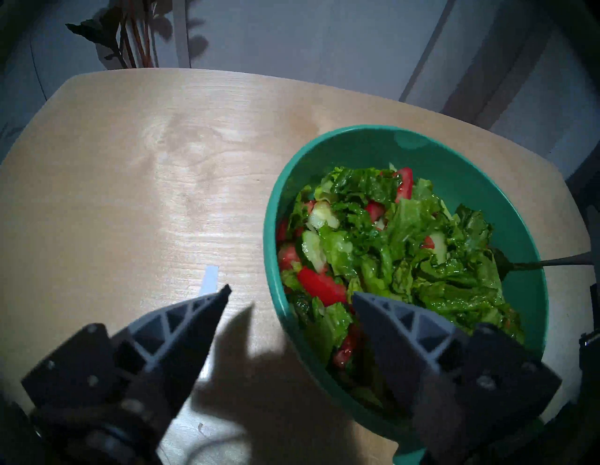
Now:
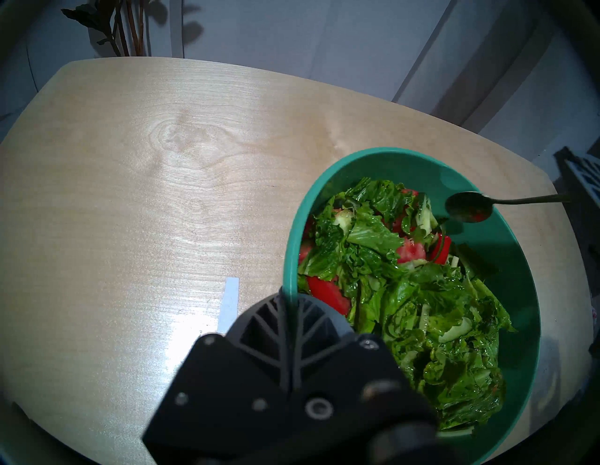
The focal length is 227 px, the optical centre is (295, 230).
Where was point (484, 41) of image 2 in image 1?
[486, 38]
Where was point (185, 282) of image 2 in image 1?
[167, 270]
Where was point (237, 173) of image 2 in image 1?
[224, 169]
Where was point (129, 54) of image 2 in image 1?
[138, 69]
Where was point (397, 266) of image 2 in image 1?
moved
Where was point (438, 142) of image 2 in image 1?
[435, 135]
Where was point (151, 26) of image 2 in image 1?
[157, 41]
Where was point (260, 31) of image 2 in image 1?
[263, 43]
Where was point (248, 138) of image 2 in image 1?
[237, 137]
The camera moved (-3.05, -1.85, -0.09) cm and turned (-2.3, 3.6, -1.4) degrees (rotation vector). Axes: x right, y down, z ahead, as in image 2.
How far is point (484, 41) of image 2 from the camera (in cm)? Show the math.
Same point in image 1: (486, 38)
Lens distortion: too large to triangulate
Depth ≈ 102.6 cm
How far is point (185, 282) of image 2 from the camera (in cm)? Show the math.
Same point in image 1: (167, 270)
Lens distortion: small
With the camera's turn undone = (167, 270) rotated by (2.3, -3.6, 1.4) degrees = (147, 259)
Shift in x = 147 - 185 = -38 px
Pixels from centre = 147 - 295 = -148 px
Depth = (focal length * move right - pixels from centre * move ahead) / shift = (227 * (-3.05) - (-148) * (-0.09)) / (-38) = (-692.35 - 13.32) / (-38) = -705.67 / (-38) = 18.6 cm
